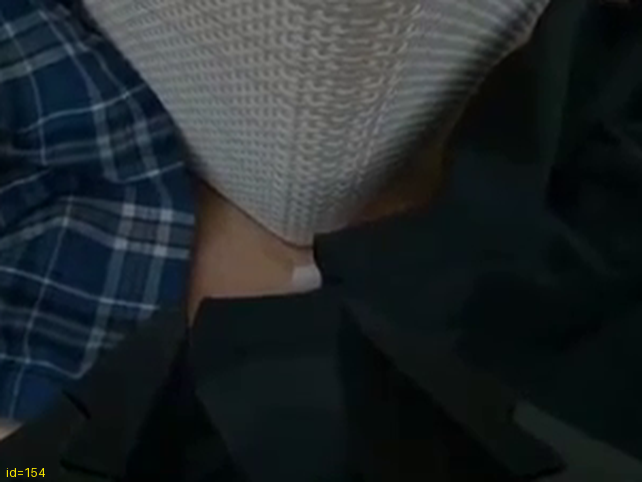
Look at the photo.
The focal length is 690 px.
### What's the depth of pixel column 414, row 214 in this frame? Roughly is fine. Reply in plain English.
24 cm, roughly.

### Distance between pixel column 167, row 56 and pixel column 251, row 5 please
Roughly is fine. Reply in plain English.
Just about 7 cm.

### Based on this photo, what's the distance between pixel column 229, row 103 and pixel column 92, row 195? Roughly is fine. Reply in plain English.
10 cm or so.

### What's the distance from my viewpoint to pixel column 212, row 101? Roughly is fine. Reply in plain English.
Pixel column 212, row 101 sits about 25 cm away.

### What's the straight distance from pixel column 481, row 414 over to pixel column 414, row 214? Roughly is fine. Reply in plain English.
It comes to 16 cm.

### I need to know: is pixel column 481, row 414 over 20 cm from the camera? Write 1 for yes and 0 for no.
0

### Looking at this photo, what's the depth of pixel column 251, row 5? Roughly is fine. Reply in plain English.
I'd say 18 cm.

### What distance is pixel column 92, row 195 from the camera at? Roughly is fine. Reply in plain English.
Roughly 30 cm.

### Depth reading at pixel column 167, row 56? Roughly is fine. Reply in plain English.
25 cm, roughly.

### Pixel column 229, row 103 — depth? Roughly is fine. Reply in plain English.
It's about 24 cm away.

